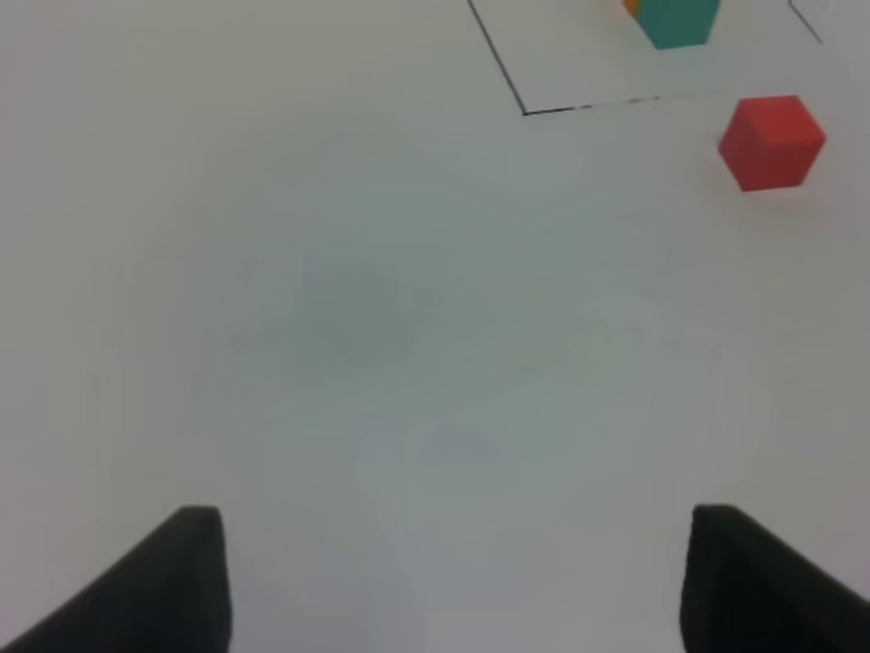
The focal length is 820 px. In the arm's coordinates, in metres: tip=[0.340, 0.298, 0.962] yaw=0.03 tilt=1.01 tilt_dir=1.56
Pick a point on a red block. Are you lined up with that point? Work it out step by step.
Red block: pixel (771, 143)
Spot straight below the gripper: below the image
Offset right in the image ≈ 0.197 m
Offset up in the image ≈ 0.307 m
Image right, in the arm's axes = (cos(yaw), sin(yaw)) = (cos(0.03), sin(0.03)) = (1.000, 0.030)
Image up, in the arm's axes = (-sin(yaw), cos(yaw)) = (-0.030, 1.000)
Move = offset right × image right + offset up × image up = 0.197 × (1.000, 0.030) + 0.307 × (-0.030, 1.000) = (0.188, 0.313) m
New position = tip + move = (0.340, 0.298) + (0.188, 0.313) = (0.528, 0.611) m
Length of the move = √(0.188² + 0.313²) = 0.365 m
Lined up (within 0.02 m)? 0.365 ≥ 0.02, so no
